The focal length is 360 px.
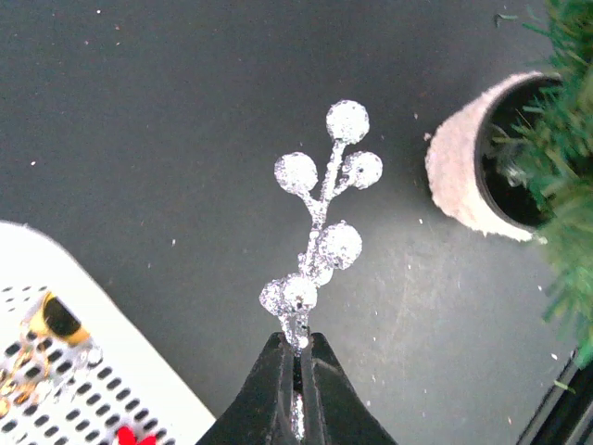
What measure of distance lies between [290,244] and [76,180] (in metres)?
0.147

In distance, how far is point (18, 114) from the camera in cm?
22.5

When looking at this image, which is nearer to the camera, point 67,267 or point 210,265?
point 67,267

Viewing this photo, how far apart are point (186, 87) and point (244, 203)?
3.39 inches

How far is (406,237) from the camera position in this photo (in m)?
0.278

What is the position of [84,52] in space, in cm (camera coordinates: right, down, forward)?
(-13.6, -11.1, 23.0)

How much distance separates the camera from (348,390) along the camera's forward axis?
6.2 centimetres

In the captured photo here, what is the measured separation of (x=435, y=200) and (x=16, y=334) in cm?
29.5

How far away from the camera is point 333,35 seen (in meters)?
0.259

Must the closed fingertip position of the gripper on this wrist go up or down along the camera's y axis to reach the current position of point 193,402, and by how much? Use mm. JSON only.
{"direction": "down", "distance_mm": 41}

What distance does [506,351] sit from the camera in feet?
0.987

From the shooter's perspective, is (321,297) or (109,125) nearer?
(109,125)

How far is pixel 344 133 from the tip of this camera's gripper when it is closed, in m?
0.058

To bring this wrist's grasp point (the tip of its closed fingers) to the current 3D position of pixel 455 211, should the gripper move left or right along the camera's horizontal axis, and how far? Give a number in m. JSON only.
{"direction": "right", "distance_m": 0.110}

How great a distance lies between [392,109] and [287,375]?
0.789 ft

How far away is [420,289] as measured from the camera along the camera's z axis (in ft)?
0.928

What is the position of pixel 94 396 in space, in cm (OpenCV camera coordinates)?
(-13.2, 11.1, 23.5)

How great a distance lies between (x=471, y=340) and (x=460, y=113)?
179 millimetres

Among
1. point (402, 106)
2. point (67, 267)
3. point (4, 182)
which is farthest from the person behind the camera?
point (402, 106)

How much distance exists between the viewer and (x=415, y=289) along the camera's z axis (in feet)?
0.925

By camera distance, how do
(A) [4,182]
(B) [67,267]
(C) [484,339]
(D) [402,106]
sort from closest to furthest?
(B) [67,267], (A) [4,182], (D) [402,106], (C) [484,339]

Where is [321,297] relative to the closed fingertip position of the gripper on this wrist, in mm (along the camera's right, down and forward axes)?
(17, 19, 172)

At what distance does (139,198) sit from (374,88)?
0.184m

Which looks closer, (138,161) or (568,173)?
(568,173)

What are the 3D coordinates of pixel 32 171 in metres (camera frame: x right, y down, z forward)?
(-0.168, -0.034, 0.228)

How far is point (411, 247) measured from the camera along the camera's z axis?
27.9 cm

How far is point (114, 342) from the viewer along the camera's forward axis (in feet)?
0.478
